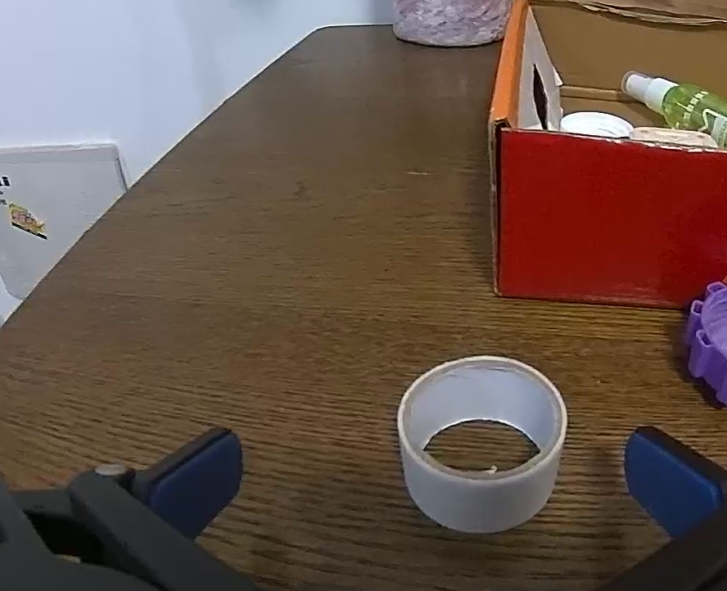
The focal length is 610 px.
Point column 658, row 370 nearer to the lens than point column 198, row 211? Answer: Yes
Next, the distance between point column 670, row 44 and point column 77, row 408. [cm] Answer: 39.2 cm
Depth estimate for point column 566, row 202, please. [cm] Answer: 19.1 cm
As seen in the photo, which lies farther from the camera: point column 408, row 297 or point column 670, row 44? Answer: Point column 670, row 44
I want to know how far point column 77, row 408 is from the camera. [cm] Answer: 20.7 cm
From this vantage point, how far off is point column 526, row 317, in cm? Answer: 21.9 cm
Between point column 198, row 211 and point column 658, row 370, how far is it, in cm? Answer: 23.1 cm
